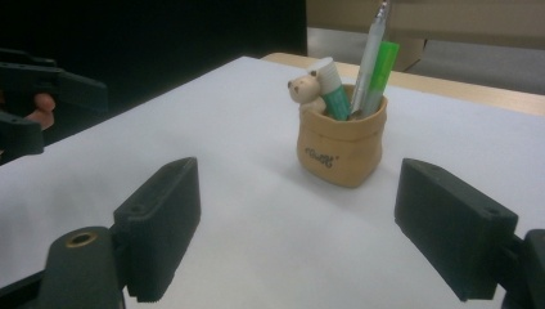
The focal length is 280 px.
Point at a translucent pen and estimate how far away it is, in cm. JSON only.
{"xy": [377, 28], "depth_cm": 22.1}
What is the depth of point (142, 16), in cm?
81.3
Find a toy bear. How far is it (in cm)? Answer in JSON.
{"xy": [303, 86], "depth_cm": 24.0}
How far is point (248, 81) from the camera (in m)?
0.514
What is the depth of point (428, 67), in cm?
196.3
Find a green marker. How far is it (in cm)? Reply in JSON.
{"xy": [388, 49], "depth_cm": 23.3}
